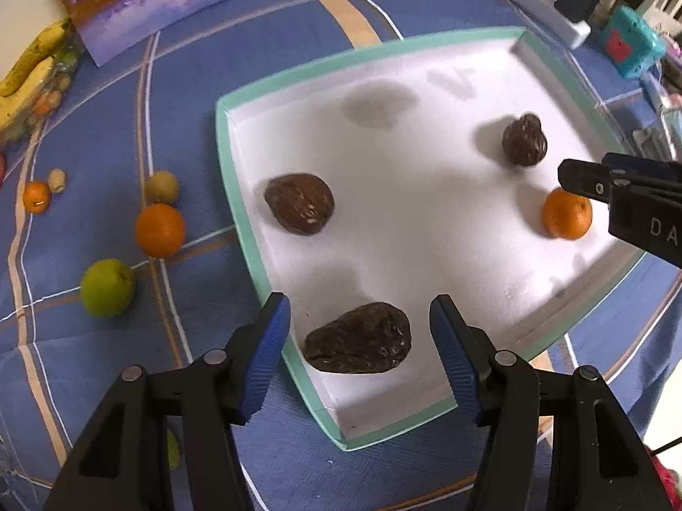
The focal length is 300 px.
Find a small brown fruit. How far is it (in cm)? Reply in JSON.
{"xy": [301, 202], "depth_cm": 15.9}
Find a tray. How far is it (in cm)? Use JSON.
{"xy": [402, 125], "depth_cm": 20.8}
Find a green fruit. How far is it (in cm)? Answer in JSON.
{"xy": [108, 282], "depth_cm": 14.1}
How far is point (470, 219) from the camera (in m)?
0.187
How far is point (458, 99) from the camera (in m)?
0.217
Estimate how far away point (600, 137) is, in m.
0.195
